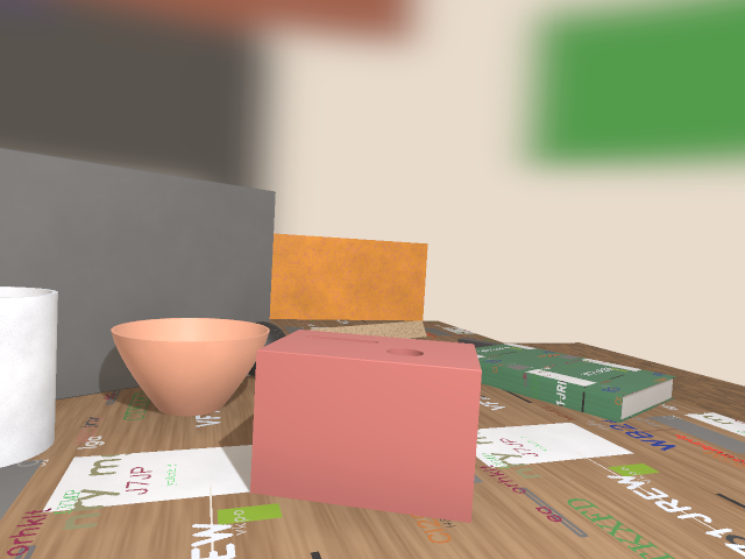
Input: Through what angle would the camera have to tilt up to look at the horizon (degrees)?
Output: About 3 degrees
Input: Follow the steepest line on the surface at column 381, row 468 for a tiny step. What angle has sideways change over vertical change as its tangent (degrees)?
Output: About 0 degrees
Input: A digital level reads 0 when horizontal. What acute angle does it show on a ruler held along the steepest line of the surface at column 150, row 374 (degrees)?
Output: About 61 degrees
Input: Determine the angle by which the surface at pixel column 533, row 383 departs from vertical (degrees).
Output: About 0 degrees
